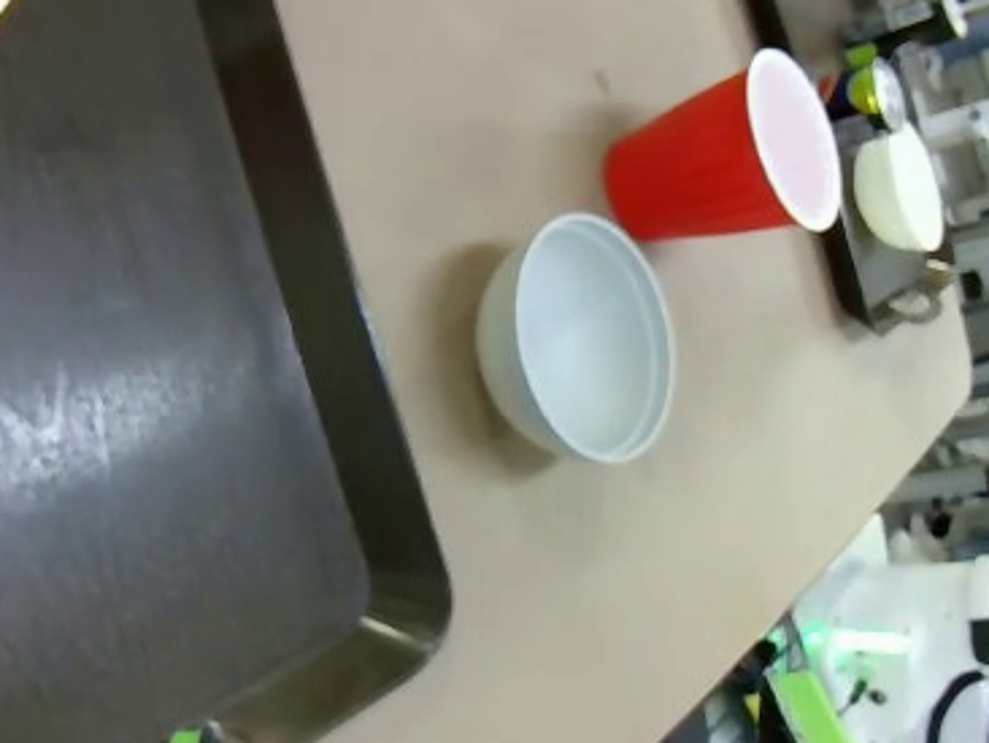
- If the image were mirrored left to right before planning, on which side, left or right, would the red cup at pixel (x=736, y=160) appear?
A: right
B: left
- B
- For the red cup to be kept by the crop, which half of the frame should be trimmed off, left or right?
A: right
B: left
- B
